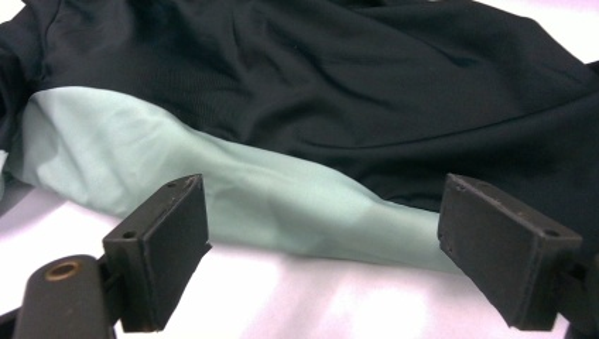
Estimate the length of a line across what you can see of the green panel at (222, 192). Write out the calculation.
Real size ≈ 24.0 cm
Opposite edges: (21, 120), (439, 271)
Size in the image = √((439 − 21)² + (271 − 120)²) = 444 px
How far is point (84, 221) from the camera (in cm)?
16.7
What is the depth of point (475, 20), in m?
0.17
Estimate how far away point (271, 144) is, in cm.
16.0
